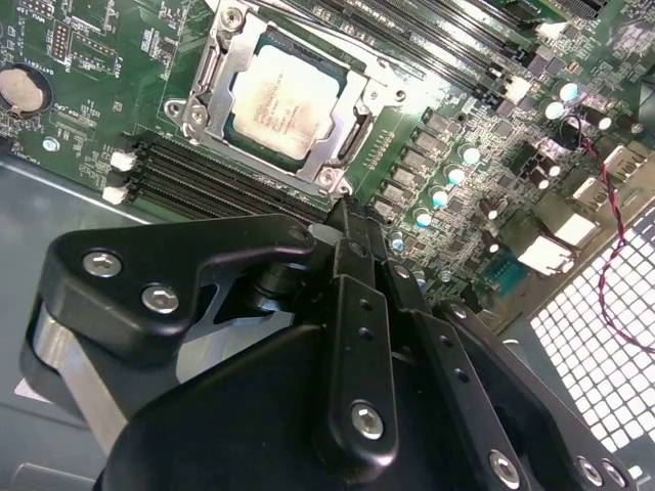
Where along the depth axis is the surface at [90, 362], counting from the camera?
0.064 metres
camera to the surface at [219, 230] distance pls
0.095 metres
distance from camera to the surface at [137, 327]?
0.064 metres
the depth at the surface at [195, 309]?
0.073 metres
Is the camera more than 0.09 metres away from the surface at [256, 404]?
No
